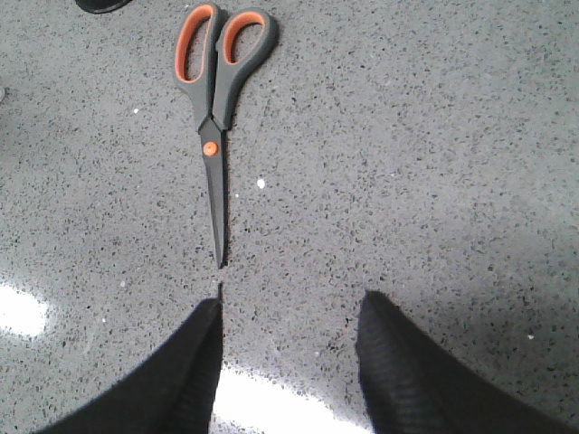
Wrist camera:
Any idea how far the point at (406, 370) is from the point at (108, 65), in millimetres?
Somewhere around 359 mm.
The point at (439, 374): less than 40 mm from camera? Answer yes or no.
no
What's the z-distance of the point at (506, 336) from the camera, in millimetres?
Somewhere near 219 mm.
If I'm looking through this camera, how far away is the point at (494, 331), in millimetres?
Roughly 222 mm.
